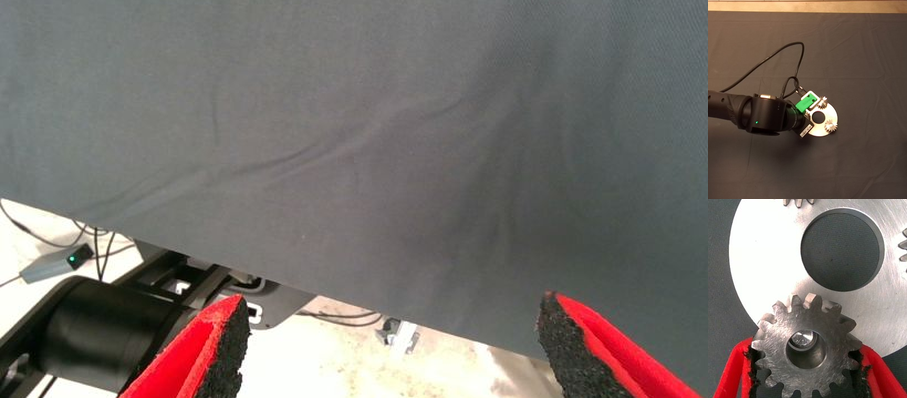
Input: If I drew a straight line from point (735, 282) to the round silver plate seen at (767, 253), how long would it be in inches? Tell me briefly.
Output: ~1.0 inches
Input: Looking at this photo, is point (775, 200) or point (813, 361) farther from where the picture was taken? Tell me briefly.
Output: Point (775, 200), by depth.
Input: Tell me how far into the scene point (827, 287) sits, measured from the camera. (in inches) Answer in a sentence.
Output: The camera is 5.4 inches from point (827, 287).
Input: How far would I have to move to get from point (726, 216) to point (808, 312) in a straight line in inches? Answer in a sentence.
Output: It's about 3.6 inches.
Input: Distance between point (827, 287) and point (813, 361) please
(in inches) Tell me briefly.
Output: Around 2.5 inches.
